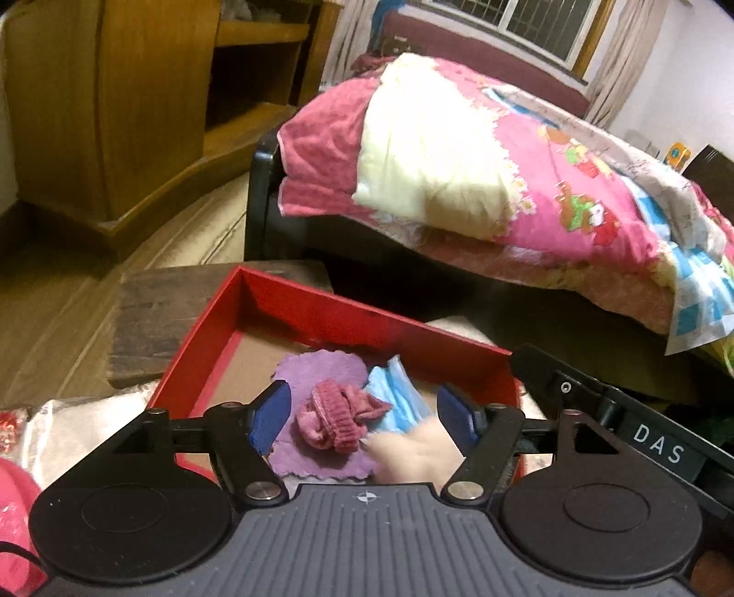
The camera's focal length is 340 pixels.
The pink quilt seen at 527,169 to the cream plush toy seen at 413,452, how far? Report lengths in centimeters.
Roughly 34.1 centimeters.
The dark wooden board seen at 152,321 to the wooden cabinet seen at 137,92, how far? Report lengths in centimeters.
Roughly 47.3 centimeters.
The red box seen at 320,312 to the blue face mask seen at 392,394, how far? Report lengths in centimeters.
Roughly 9.9 centimeters.
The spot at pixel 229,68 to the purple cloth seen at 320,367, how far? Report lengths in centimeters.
Roughly 137.9 centimeters.
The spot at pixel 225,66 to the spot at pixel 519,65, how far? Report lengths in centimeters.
Roughly 206.3 centimeters.
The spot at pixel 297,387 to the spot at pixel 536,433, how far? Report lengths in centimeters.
Roughly 22.7 centimeters.
